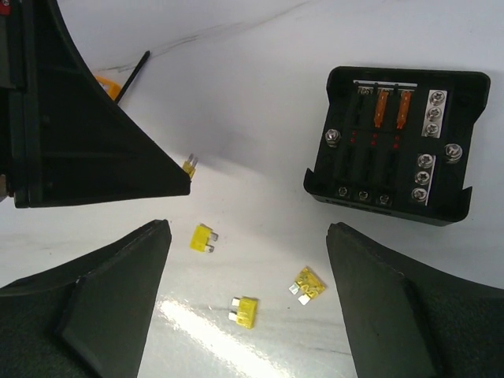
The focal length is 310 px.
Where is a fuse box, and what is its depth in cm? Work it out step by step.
Position in the image: (409, 76)
Opposite edges: (324, 126), (468, 150)
Size in pixels = sqrt((468 - 324)**2 + (150 - 126)**2) = 146 px
Actual size ~ 8.7 cm
Depth = focal length * actual size / size in pixels = 310 * 8.7 / 146 = 18.5 cm
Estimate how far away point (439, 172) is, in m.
0.175
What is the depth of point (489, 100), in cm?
19.3
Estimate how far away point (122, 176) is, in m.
0.161
